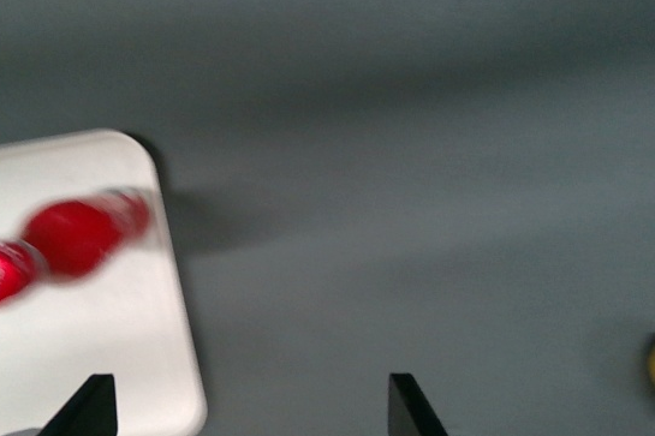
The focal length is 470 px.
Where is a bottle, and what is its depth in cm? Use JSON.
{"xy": [66, 240], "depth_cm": 23.1}
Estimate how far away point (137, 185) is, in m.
0.363
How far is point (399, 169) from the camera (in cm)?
37.5
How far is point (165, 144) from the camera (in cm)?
36.1
